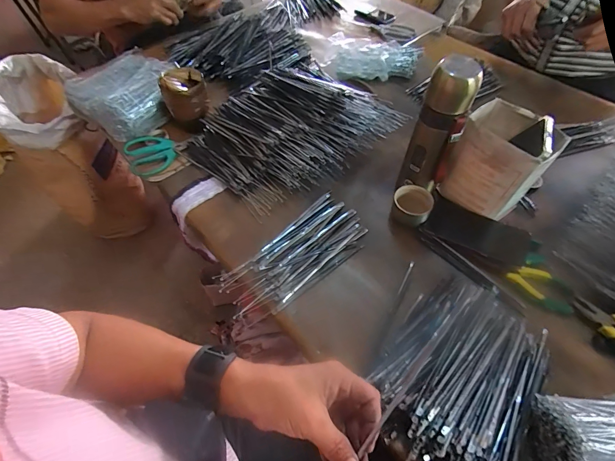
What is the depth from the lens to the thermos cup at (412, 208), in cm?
56.3
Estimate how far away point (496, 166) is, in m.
0.483
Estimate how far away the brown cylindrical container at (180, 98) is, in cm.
67.0
